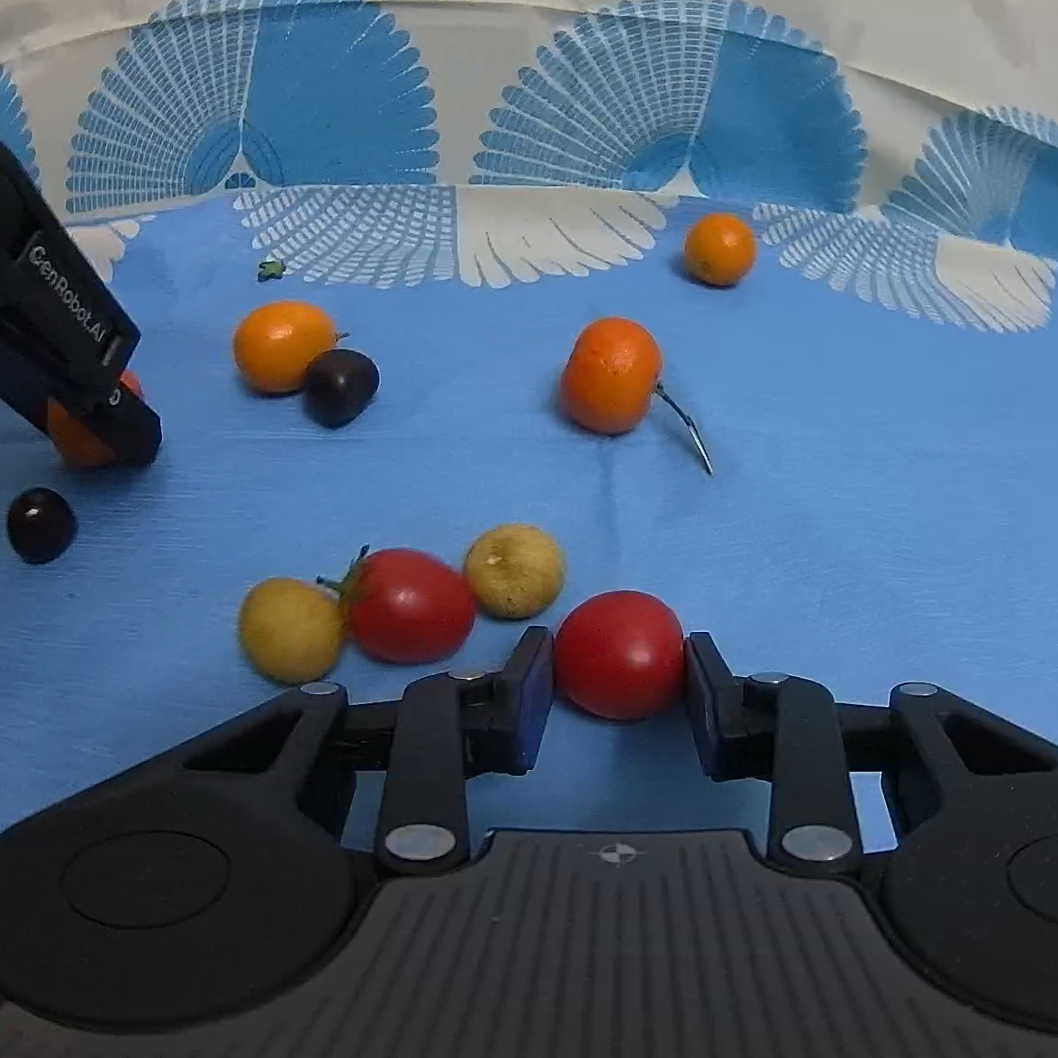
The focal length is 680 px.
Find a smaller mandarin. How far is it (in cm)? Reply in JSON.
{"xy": [720, 250], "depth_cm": 31.8}
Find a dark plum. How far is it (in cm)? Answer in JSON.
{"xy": [340, 385], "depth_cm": 21.2}
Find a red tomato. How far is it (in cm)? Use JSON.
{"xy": [619, 653], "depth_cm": 13.1}
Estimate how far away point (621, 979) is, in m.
0.041
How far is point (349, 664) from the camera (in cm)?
15.4
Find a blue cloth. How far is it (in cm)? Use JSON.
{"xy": [988, 563], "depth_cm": 20.5}
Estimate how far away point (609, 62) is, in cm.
36.2
